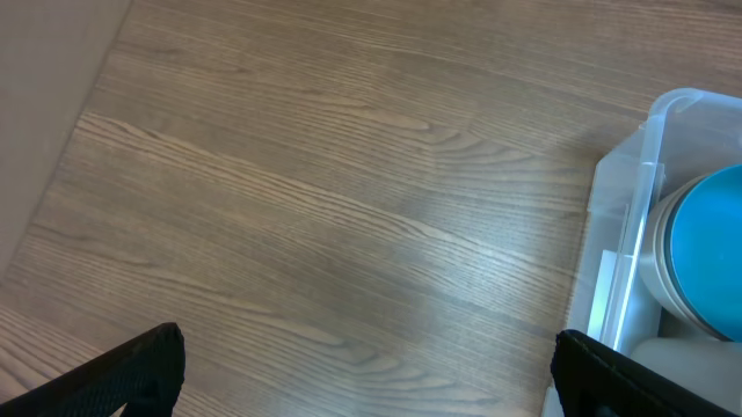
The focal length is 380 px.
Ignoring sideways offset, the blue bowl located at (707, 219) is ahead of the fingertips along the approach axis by 236 millimetres.
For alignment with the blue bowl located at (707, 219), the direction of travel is right.
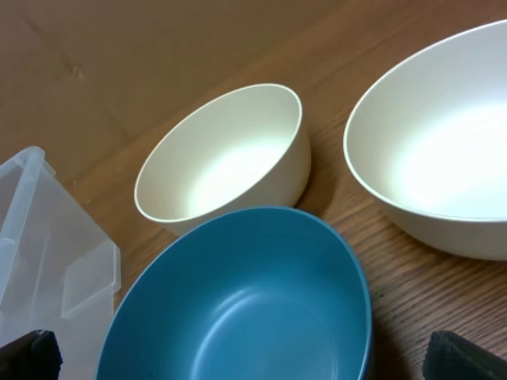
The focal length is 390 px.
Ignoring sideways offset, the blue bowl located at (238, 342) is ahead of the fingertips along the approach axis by 133 millimetres.
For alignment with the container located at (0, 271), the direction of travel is left.
